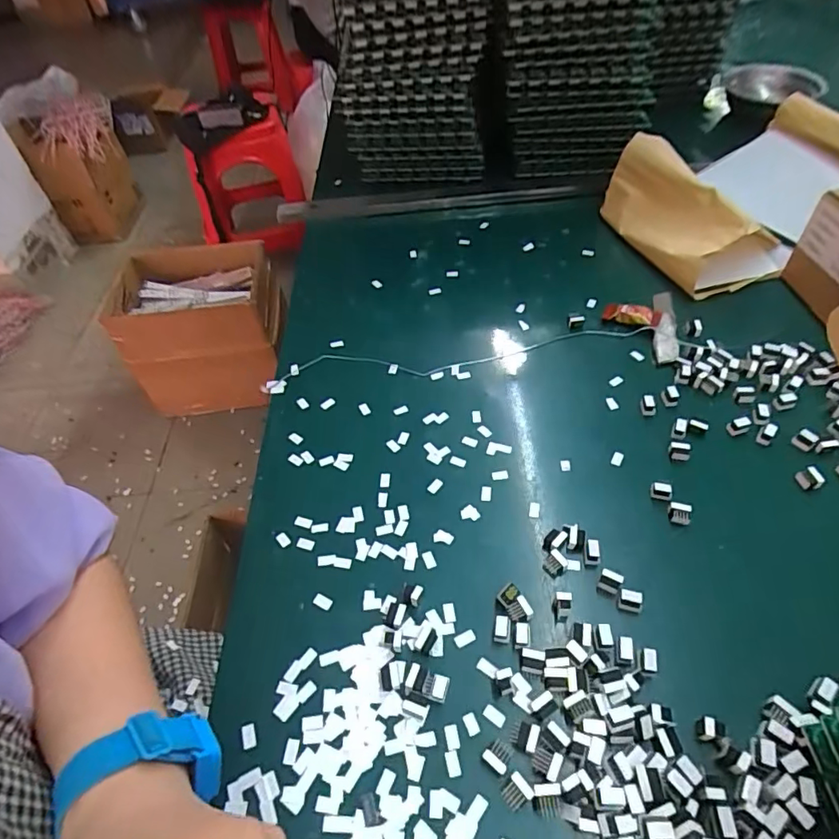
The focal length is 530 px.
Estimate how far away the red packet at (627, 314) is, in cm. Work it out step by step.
Edges: (602, 311), (660, 318)
Real size ≈ 5.2 cm
Size in pixels = √((660 − 602)² + (318 − 311)²) = 58 px
Depth = focal length × real size / size in pixels = 530 × 5.2 / 58 = 47.5 cm
